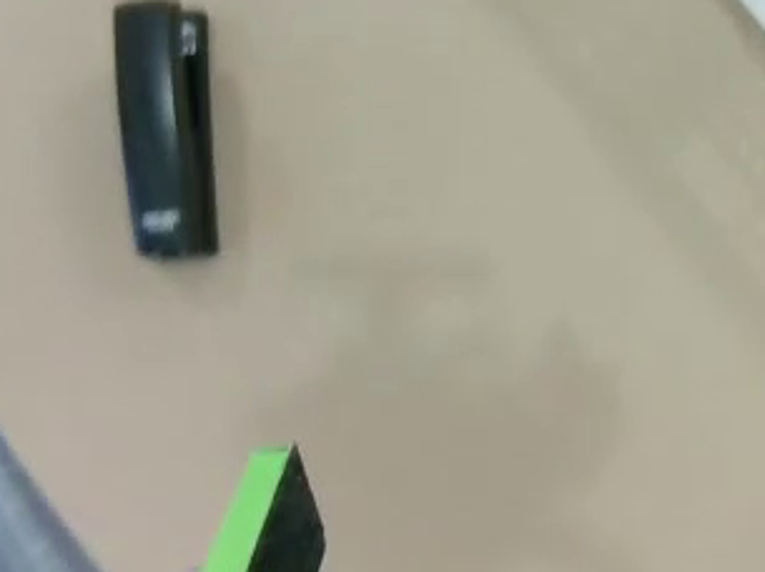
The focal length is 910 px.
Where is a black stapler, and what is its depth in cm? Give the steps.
Pixel: (164, 38)
Edges: (159, 0), (172, 258)
Span in the image = sqrt((172 - 159)^2 + (258 - 0)^2) = 258 px
Real span: about 11.2 cm
Depth = focal length * real span / span in the image = 910 * 11.2 / 258 = 39.5 cm
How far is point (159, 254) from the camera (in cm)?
38.2
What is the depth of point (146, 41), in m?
0.37
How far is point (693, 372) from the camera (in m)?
0.41
